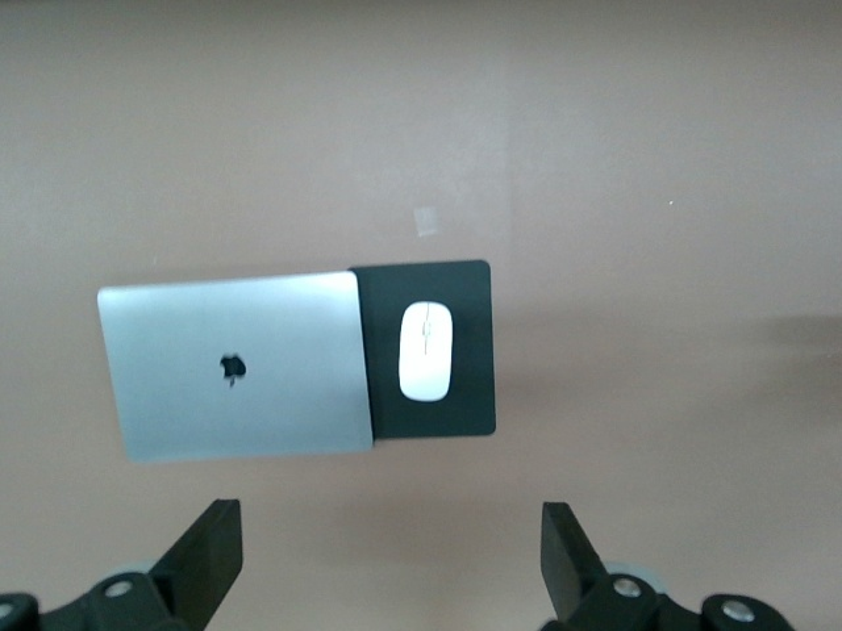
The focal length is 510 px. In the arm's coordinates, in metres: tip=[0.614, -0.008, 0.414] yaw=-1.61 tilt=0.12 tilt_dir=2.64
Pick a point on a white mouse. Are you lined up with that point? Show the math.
White mouse: at (428, 321)
Spot straight below the gripper: (436, 302)
Offset right in the picture ≈ -0.009 m
Offset up in the picture ≈ -0.020 m
Picture right, in the arm's axes = (cos(yaw), sin(yaw)) = (cos(-1.61), sin(-1.61)) = (-0.039, -0.999)
Picture up, in the arm's axes = (-sin(yaw), cos(yaw)) = (0.999, -0.039)
Move = offset right * picture right + offset up * picture up = -0.009 * (-0.039, -0.999) + (-0.020) * (0.999, -0.039) = (-0.020, 0.010) m
New position = tip + move = (0.614, -0.008) + (-0.020, 0.010) = (0.594, 0.002) m
Distance to move = sqrt((-0.020)^2 + 0.010^2) = 0.022 m
Lined up (within 0.02 m)? 0.022 >= 0.02, so no
